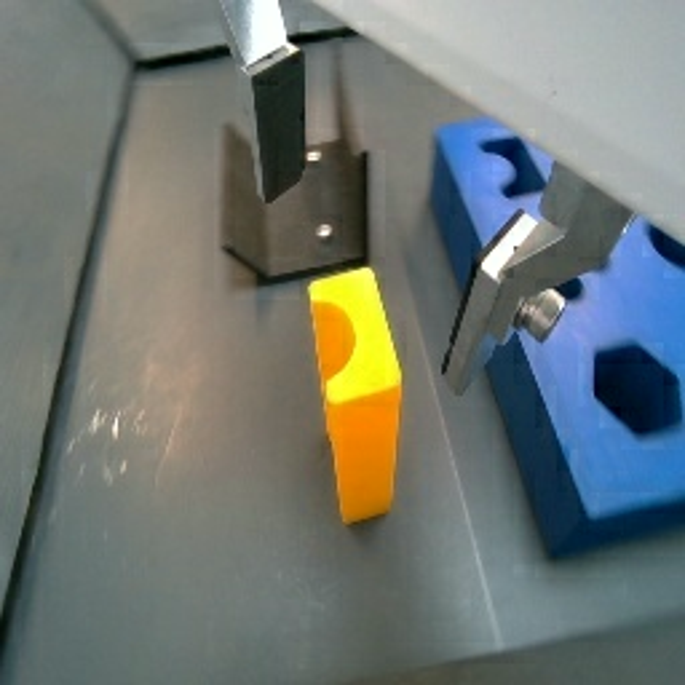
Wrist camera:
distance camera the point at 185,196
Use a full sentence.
The depth at the point at 185,196 is 0.378 m.
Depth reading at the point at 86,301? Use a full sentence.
The depth at the point at 86,301 is 0.327 m.
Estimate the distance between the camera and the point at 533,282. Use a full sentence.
The point at 533,282 is at a depth of 0.099 m.
